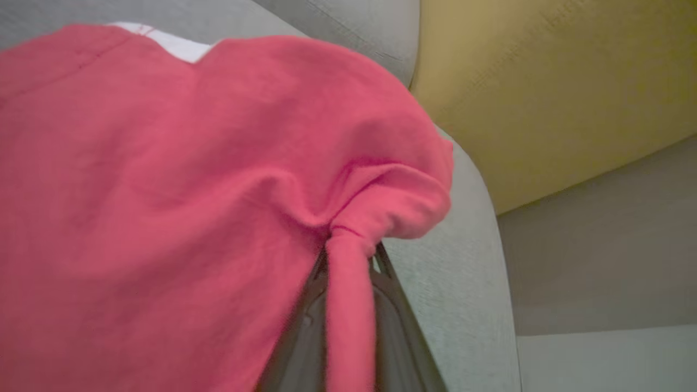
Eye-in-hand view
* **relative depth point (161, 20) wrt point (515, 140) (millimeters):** -227
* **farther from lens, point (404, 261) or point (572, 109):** point (572, 109)
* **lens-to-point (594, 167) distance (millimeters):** 401
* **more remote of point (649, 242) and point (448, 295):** point (649, 242)
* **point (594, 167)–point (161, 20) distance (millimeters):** 552
